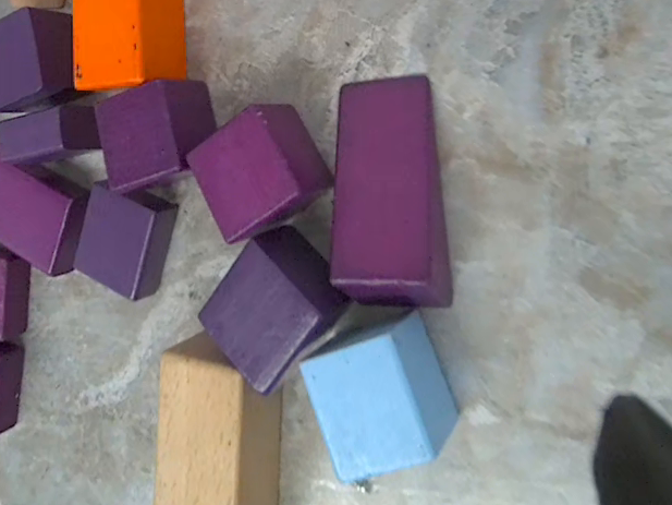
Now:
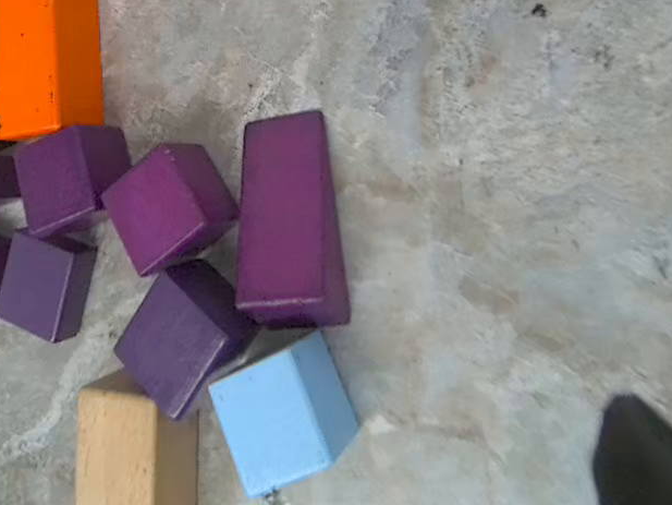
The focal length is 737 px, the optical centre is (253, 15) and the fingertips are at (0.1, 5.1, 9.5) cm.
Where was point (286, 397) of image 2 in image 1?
[385, 381]
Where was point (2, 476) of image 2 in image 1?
[79, 424]
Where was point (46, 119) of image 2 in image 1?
[128, 71]
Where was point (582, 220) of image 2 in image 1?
out of view
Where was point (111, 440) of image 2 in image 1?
[194, 407]
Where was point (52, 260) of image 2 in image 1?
[133, 215]
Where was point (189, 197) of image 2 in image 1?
[282, 164]
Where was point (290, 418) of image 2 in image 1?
[388, 404]
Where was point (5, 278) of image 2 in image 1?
[84, 230]
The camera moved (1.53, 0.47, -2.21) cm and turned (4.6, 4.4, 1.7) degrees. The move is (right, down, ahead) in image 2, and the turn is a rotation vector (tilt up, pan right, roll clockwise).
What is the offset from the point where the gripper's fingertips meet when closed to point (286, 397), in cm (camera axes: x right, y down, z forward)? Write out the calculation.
Match in image 1: (385, 381)
Lens distortion: small
Corrected for the turn = (385, 381) rotated by (-4.6, -4.4, -1.7) degrees = (344, 450)
Disparity in x = 344 - 286 = 58 px
Pixels from centre = 344 - 253 = 91 px
Depth = (focal length * move right - pixels from centre * move ahead) / disparity = (737 * 1.53 - 91 * (-2.21)) / 58 = (1127.61 - (-201.11)) / 58 = 1328.72 / 58 = 22.9 cm
Right of the camera ~ 1.1 cm
Down from the camera ~ 11.1 cm
Offset = (right, down, depth) - fingertips = (1.1, 11.1, 22.9) - (0.1, 5.1, 9.5) = (1.0, 6.0, 13.4) cm
Is that point where the fingertips would close? no
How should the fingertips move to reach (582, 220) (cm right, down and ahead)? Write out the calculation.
Match in image 1: out of view, so can't triangulate
Estimated depth ~ 23.1 cm
Right of the camera ~ 10.4 cm
Down from the camera ~ 6.0 cm
Offset = (right, down, depth) - fingertips = (10.4, 6.0, 23.1) - (0.1, 5.1, 9.5) = (10.3, 0.9, 13.6) cm
Is that point where the fingertips would close? no
